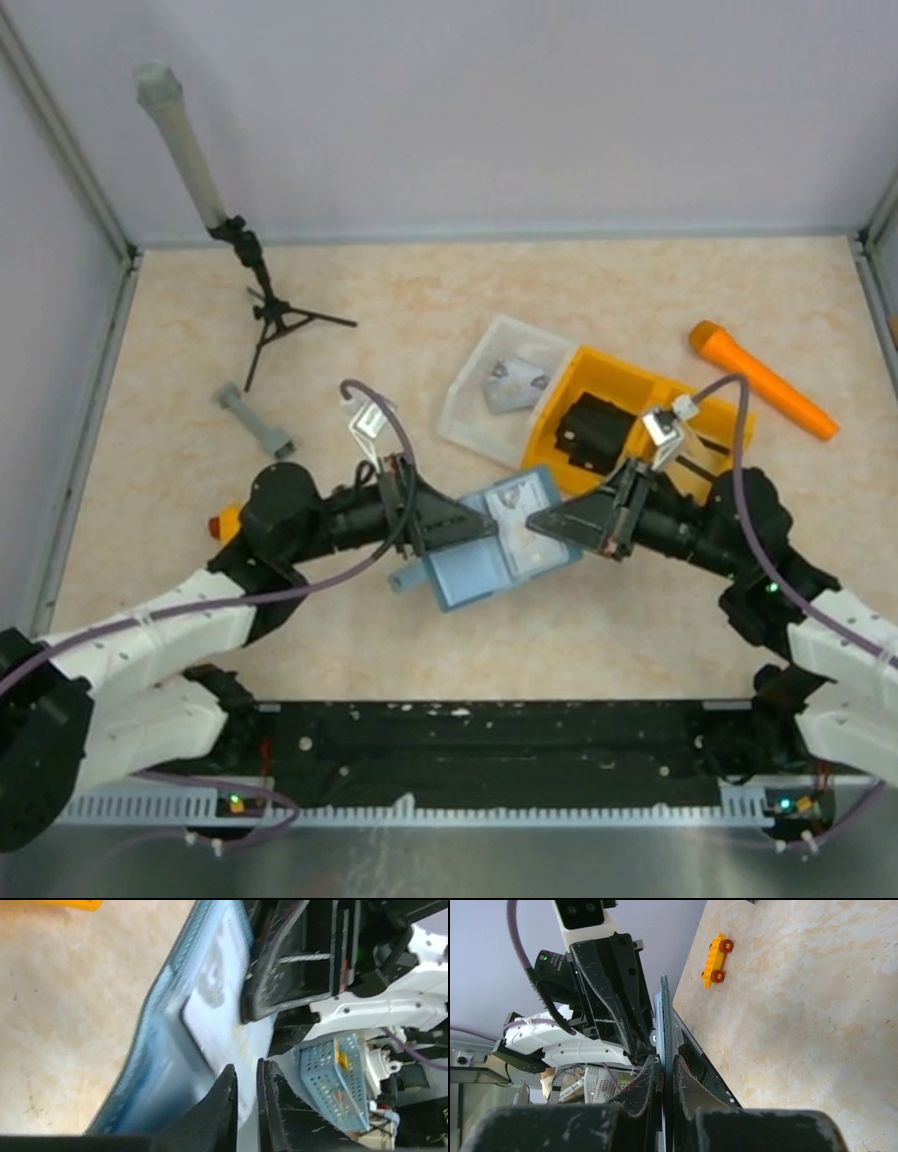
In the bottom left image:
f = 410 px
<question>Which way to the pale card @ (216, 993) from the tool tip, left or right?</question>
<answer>left</answer>
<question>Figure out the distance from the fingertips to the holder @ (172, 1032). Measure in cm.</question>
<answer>roughly 3.9 cm</answer>
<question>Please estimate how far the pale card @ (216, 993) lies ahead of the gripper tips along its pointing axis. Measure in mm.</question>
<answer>roughly 22 mm</answer>
